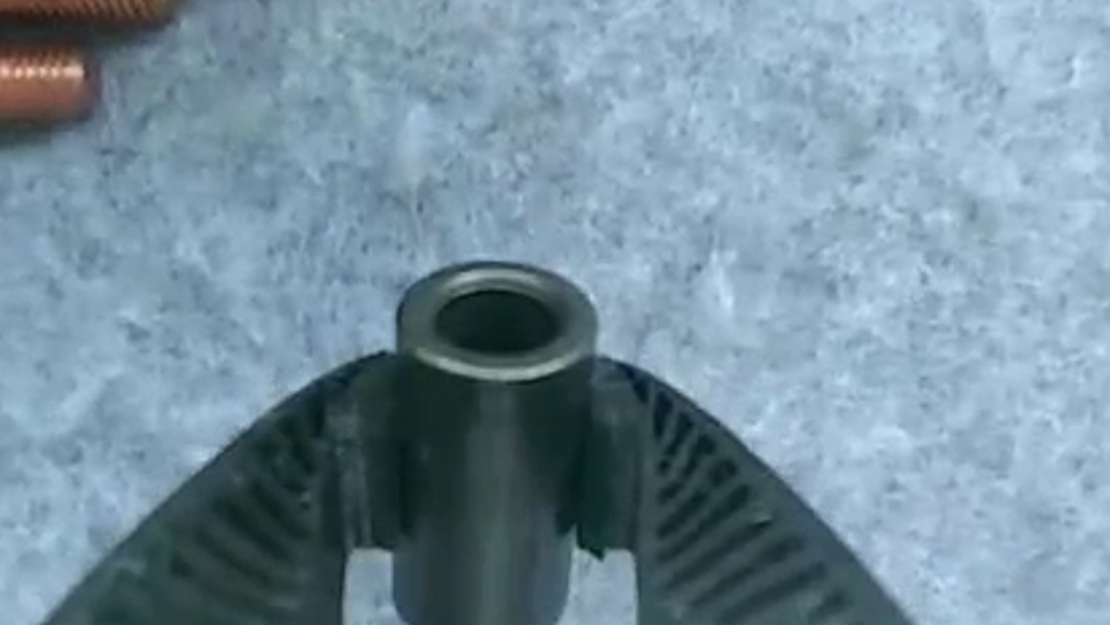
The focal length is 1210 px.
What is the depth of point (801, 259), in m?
0.16
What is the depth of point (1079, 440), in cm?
15.6
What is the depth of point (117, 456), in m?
0.16
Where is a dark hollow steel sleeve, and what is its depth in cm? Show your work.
Position in the image: (499, 402)
Endpoints: (401, 453), (578, 463)
Size in the image = sqrt((578 - 401)^2 + (463 - 453)^2) = 177 px
Physical size: about 1.6 cm
Depth = focal length * physical size / size in the image = 1210 * 1.6 / 177 = 10.9 cm
